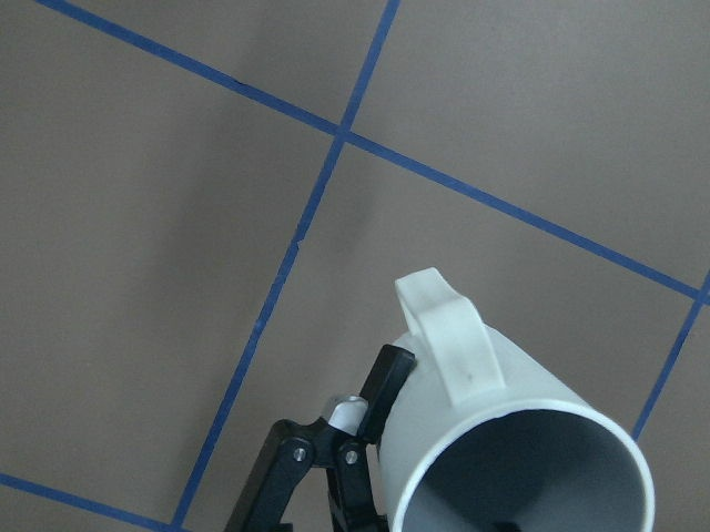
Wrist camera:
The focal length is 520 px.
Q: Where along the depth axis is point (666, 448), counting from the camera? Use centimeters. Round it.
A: The camera is 53 centimeters from point (666, 448).
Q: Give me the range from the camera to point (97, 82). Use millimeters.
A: 420 millimeters, roughly.
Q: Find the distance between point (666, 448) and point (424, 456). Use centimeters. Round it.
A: Roughly 48 centimeters in a straight line.
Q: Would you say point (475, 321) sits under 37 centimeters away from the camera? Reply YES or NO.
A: YES
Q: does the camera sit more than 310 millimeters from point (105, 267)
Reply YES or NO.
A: YES
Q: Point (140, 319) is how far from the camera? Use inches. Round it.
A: About 18 inches.
